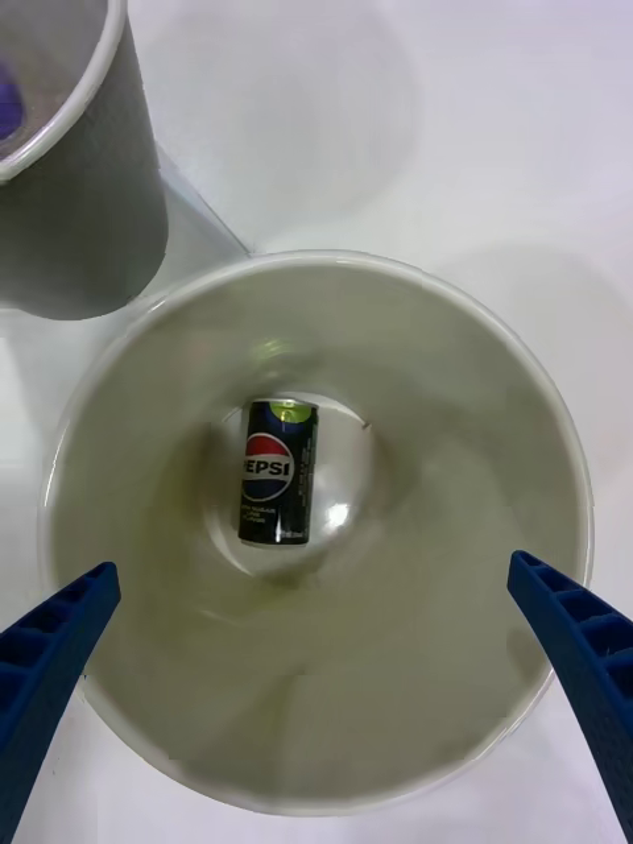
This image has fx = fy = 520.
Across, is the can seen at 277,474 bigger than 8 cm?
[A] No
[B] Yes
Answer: A
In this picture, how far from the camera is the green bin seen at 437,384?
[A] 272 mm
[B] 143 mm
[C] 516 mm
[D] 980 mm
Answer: A
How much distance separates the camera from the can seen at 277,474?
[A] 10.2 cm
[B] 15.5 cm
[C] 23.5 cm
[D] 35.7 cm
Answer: D
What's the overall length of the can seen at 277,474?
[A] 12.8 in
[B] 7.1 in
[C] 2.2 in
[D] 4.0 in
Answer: D
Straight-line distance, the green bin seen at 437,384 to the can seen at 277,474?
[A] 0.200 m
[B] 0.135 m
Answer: B
